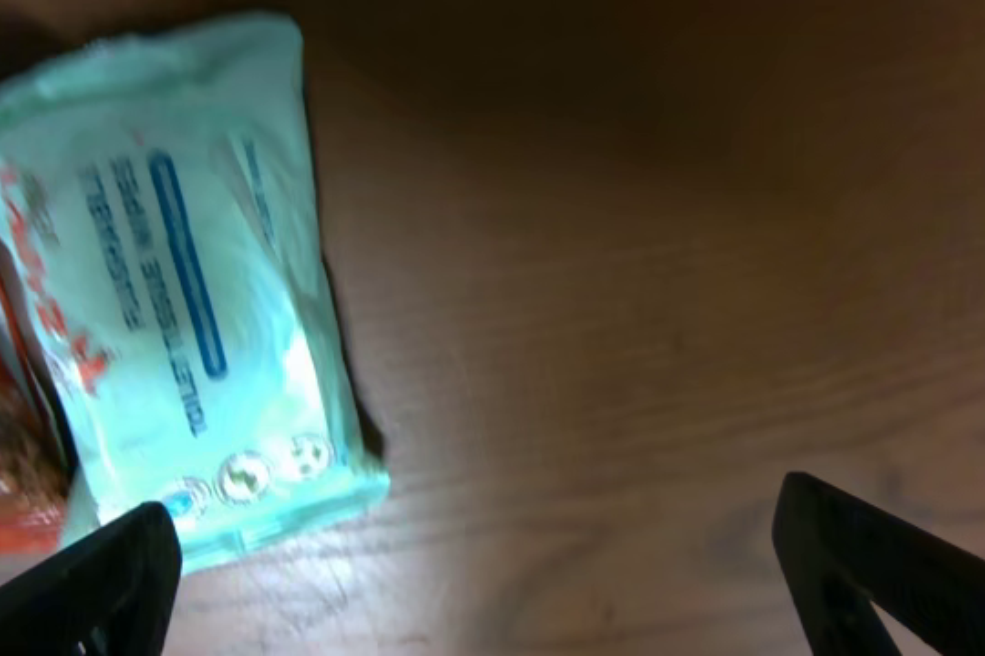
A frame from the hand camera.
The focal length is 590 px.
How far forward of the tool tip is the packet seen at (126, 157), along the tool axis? Roughly 4.3 cm
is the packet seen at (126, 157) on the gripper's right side No
